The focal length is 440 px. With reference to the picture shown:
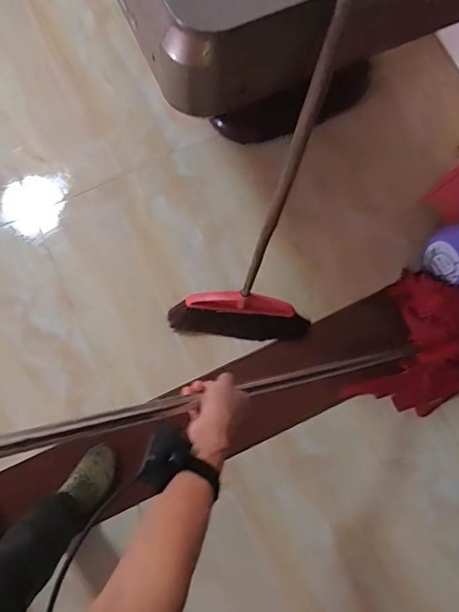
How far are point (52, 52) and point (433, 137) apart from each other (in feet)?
3.868

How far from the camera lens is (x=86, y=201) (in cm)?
124.3

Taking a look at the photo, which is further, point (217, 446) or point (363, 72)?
point (363, 72)

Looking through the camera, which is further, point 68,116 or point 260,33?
point 68,116

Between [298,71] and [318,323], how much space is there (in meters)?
0.750

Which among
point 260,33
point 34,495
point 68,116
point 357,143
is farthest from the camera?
point 357,143

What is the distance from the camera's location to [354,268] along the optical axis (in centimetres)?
126.1

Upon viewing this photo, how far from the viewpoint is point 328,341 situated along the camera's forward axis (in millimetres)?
1163

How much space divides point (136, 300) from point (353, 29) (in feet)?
2.696

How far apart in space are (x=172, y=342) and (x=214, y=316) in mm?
143

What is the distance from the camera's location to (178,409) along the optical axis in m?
0.565

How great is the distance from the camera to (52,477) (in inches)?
42.76

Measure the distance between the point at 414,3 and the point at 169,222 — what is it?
31.40 inches

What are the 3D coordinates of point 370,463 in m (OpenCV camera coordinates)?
(0.353, 0.397, 1.178)

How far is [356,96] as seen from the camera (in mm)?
1400

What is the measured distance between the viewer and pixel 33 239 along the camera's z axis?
3.960ft

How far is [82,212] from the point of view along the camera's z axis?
4.062 ft

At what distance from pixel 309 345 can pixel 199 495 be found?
2.502 ft

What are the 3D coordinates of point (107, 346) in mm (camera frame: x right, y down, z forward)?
(-329, 106, 1178)

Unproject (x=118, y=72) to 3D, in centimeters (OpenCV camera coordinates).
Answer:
(-32.7, -68.9, 125.2)

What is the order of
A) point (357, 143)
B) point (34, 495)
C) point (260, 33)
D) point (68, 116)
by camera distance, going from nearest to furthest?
point (260, 33), point (34, 495), point (68, 116), point (357, 143)

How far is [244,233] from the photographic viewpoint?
118.1 cm

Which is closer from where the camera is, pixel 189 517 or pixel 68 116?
pixel 189 517
